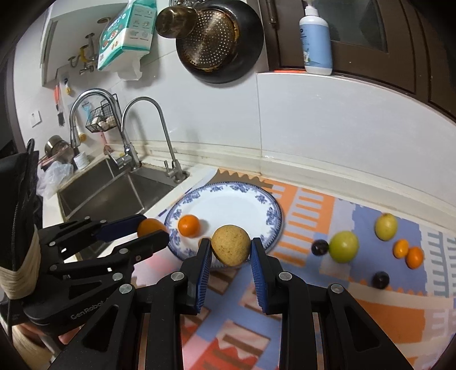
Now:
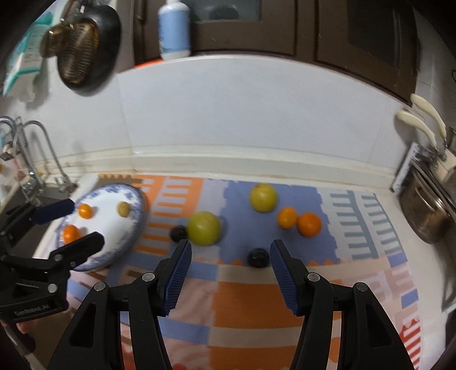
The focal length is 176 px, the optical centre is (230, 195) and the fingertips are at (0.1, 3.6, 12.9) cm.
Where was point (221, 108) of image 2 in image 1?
[359, 133]
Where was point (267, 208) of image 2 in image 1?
[388, 237]
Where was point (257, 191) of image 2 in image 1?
[384, 219]
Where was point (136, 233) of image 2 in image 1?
[275, 239]
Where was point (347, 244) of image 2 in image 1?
[433, 280]
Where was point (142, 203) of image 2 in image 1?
[277, 210]
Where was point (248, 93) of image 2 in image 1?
[383, 125]
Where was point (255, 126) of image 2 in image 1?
[384, 158]
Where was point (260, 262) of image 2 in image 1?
[382, 285]
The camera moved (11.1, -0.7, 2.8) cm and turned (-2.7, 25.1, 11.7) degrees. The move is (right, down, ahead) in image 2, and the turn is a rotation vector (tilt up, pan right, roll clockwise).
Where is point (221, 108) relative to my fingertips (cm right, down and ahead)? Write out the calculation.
Same point in image 1: (359, 133)
Lens distortion: too large to triangulate
Depth by eye ≈ 30.2 cm
Right of the camera ≈ -1.7 cm
Down from the camera ≈ -16.6 cm
Offset = (right, down, depth) - fingertips = (-1.7, -16.6, 30.2) - (0.1, 3.6, 12.9) = (-1.8, -20.2, 17.3) cm
Between the fingers? no
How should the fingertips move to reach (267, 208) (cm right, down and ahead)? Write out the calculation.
Same point in image 1: (388, 237)
Lens distortion: too large to triangulate
Depth by eye ≈ 28.2 cm
Right of the camera = (x - centre x) × depth / focal length = (267 - 230) × 28.2 / 176 = 5.9 cm
Down from the camera = (y - centre y) × depth / focal length = (208 - 195) × 28.2 / 176 = 2.1 cm
Offset = (right, down, depth) - fingertips = (5.9, 2.1, 28.2) - (0.1, 3.6, 12.9) = (5.8, -1.5, 15.3) cm
Between the fingers? no
